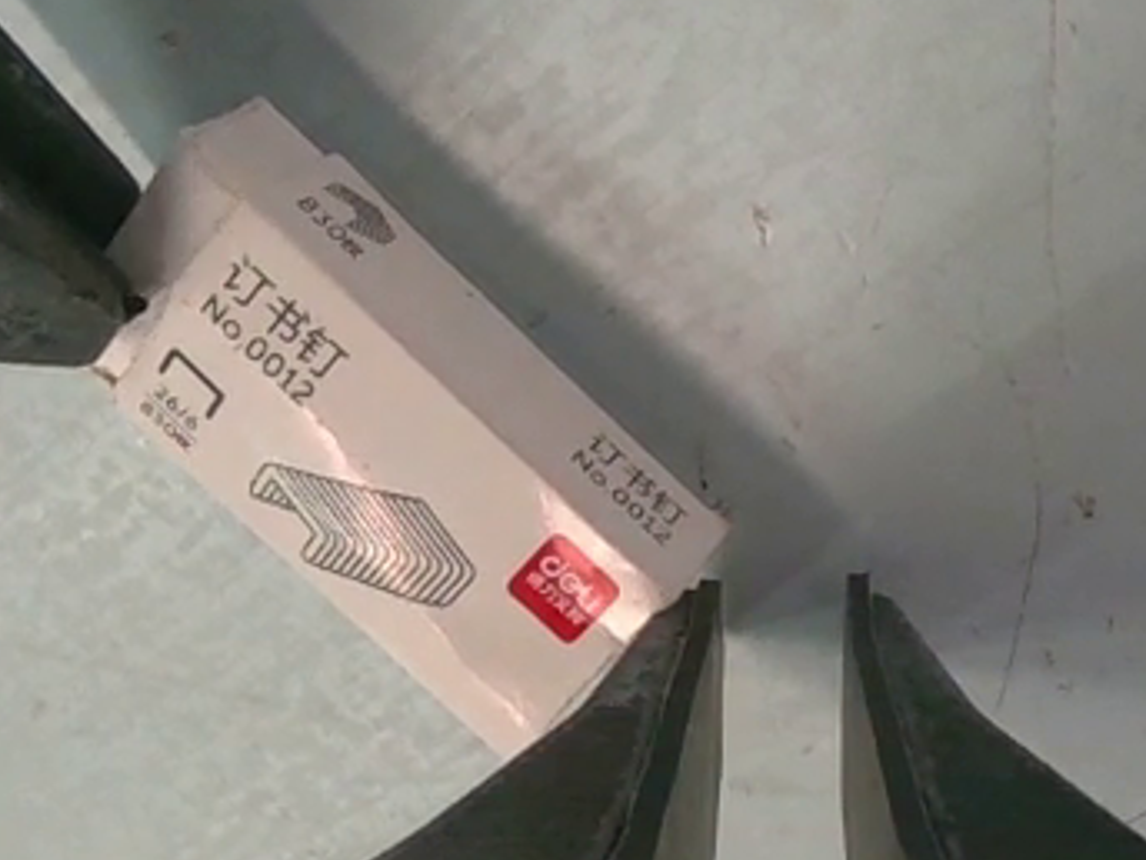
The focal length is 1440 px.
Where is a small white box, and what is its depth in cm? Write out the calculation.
Position in the image: (324, 371)
Opposite edges: (266, 539), (492, 303)
Apparent size = √((492 - 266)² + (539 - 303)²) = 327 px
Actual size ≈ 3.2 cm
Distance from the camera = focal length · actual size / apparent size = 1440 · 3.2 / 327 = 14.1 cm
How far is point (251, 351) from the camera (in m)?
0.134
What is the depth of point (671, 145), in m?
0.135
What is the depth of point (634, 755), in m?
0.097
